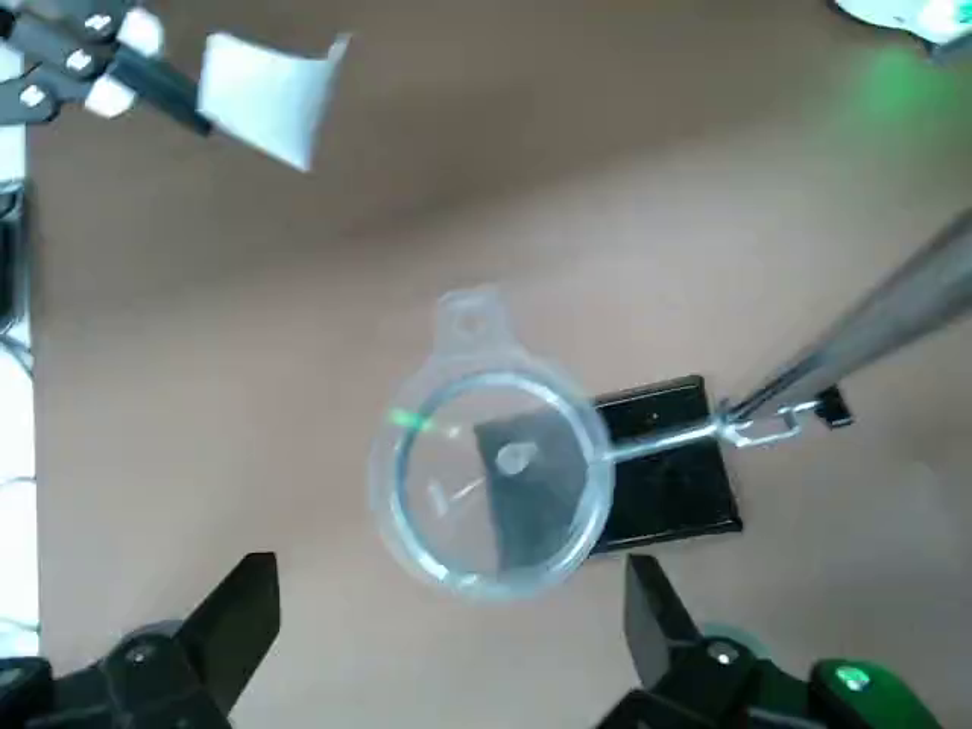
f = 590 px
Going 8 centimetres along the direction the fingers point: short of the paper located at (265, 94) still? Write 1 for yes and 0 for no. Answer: 1
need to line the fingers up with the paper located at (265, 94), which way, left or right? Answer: left
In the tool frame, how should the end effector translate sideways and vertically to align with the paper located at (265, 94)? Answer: left by 12.3 centimetres, then up by 18.5 centimetres
